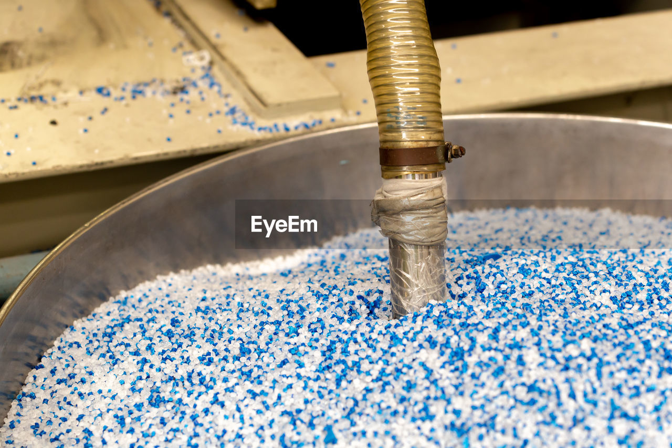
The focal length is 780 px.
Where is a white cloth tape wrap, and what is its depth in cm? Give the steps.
Location: (412, 210)
Endpoints: (373, 201), (447, 218)
Apparent size = √((447 - 373)² + (218 - 201)²) = 76 px
Physical size ≈ 5.6 cm
Depth = focal length × physical size / apparent size = 780 × 5.6 / 76 = 57.5 cm
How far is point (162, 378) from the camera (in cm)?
59.5
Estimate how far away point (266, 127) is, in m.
0.81
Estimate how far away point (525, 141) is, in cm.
82.6
